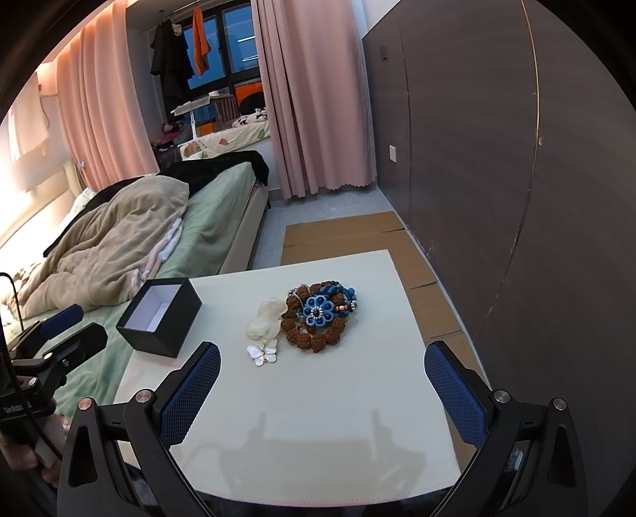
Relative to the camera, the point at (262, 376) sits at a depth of 0.269 m.
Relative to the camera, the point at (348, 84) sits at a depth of 1.216 m.
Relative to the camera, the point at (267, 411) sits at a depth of 0.233 m.
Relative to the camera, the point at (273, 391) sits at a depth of 0.251 m.
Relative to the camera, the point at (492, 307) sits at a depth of 0.574 m.
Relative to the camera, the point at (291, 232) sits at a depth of 1.437 m.
